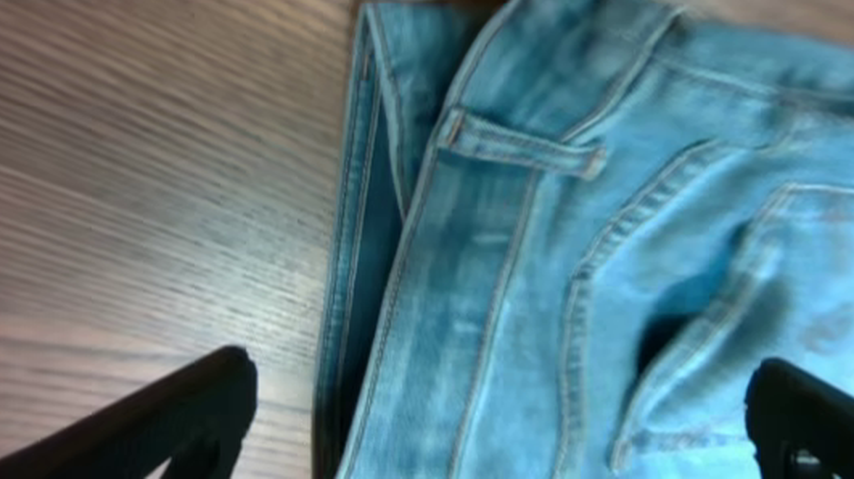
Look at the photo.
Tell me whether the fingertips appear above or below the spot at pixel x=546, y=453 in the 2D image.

The fingertips appear above the spot at pixel x=546, y=453 in the 2D image.

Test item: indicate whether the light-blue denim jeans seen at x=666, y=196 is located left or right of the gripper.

The answer is right.

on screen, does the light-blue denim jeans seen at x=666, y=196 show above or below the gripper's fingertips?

In the photo, the light-blue denim jeans seen at x=666, y=196 is above the gripper's fingertips.

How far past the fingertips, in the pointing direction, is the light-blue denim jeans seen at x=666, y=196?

Approximately 11.1 cm.

